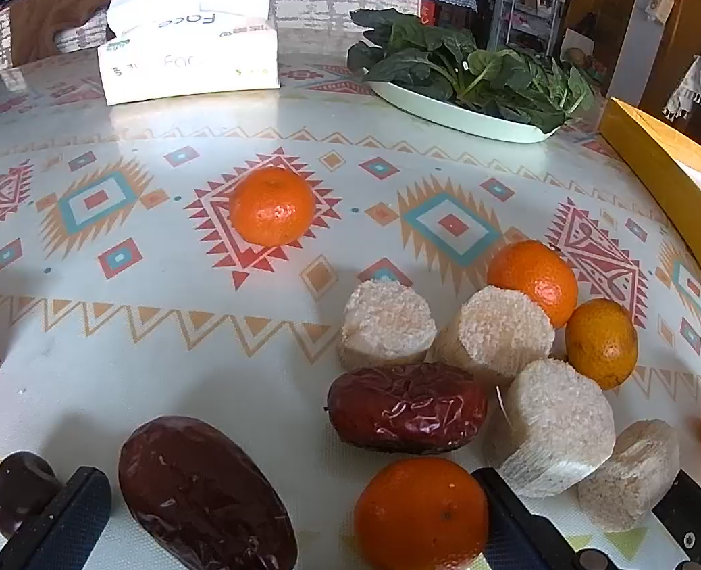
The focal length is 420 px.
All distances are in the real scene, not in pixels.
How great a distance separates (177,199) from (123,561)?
0.162m

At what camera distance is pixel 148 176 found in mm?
204

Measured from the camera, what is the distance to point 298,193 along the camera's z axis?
0.523ft

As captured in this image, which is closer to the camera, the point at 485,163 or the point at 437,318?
the point at 437,318

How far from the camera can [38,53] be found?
0.583 m

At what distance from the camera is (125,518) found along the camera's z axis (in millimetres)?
90

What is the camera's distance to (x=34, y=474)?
0.075m

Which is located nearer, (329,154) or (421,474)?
(421,474)

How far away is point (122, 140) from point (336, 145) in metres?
0.141

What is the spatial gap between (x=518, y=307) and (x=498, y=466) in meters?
0.050

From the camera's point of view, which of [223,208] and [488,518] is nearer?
[488,518]

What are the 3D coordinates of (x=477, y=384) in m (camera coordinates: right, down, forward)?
(0.035, 0.026, 0.108)

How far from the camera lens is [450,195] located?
0.716 feet

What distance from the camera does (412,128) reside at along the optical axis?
274 mm

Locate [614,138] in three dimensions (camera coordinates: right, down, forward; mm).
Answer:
(269, -156, 339)

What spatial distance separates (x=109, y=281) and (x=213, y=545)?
120 millimetres

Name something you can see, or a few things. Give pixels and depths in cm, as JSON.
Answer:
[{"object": "mandarin", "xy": [421, 520], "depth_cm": 7.9}, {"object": "wrinkled date", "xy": [408, 408], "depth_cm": 9.9}, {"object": "tissue pack", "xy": [188, 53], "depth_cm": 25.9}, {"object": "big dark red date", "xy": [209, 503], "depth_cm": 7.5}]

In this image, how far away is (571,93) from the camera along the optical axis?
28.2cm
